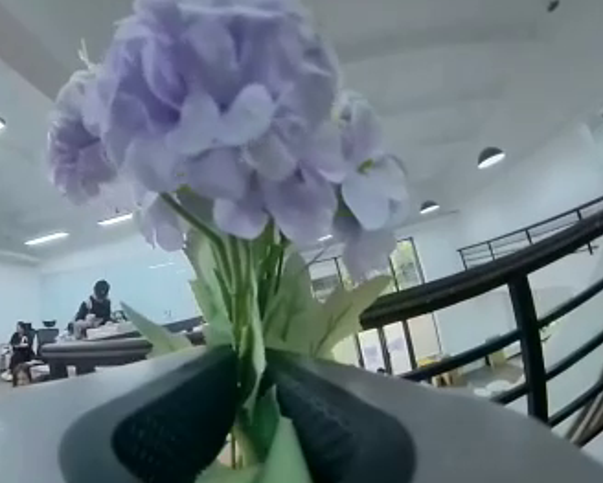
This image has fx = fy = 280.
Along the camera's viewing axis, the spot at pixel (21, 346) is 3.54 m out.
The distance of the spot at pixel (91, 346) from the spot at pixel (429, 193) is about 7.00 m.
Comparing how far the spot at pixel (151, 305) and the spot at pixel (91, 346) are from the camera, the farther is the spot at pixel (151, 305).
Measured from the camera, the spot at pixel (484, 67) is 3.75 m away.
